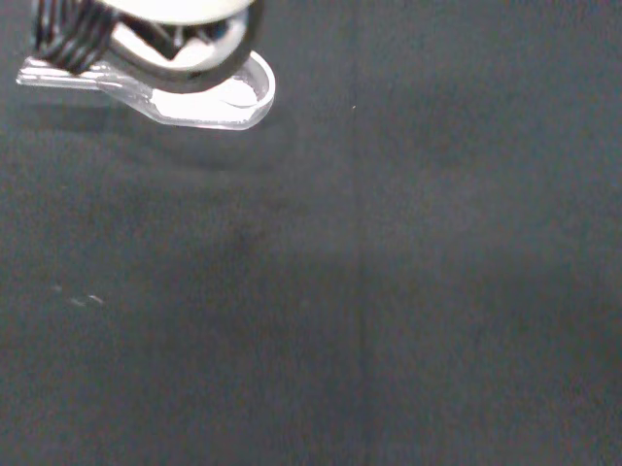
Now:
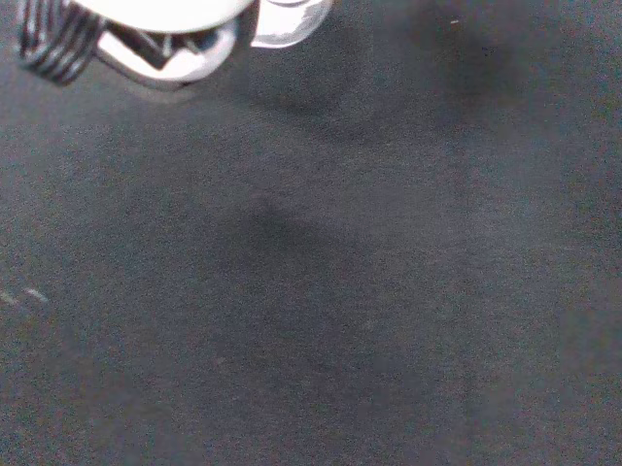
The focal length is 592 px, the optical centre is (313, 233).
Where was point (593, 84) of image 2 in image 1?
[440, 148]
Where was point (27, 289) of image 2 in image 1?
[90, 294]
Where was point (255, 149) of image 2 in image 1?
[228, 198]
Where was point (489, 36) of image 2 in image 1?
[375, 118]
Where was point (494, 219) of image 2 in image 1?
[379, 236]
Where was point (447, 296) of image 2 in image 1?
[351, 284]
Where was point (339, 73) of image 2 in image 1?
[280, 146]
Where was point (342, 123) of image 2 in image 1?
[283, 179]
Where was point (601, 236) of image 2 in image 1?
[442, 243]
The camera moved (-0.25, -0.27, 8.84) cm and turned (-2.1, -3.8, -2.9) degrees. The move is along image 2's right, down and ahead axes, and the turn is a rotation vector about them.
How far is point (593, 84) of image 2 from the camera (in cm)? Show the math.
Match in image 1: (440, 148)
Lens distortion: small
Corrected for the turn = (440, 148) rotated by (2.1, 3.8, 2.9) degrees = (487, 132)
Shift in x = 487 − 593 = -106 px
Pixels from centre = 487 − 313 = 174 px
Depth = (focal length × move right − pixels from centre × move ahead) / shift = (592 × (-0.25) − 174 × 8.84) / (-106) = (-148 − 1538.16) / (-106) = -1686.16 / (-106) = 15.9 cm
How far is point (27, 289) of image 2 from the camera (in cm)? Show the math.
Match in image 1: (90, 294)
Lens distortion: small
Corrected for the turn = (90, 294) rotated by (2.1, 3.8, 2.9) degrees = (132, 261)
Shift in x = 132 − 27 = 105 px
Pixels from centre = 132 − 313 = -181 px
Depth = (focal length × move right − pixels from centre × move ahead) / shift = (592 × (-0.25) − (-181) × 8.84) / 105 = (-148 − (-1600.04)) / 105 = 1452.04 / 105 = 13.8 cm
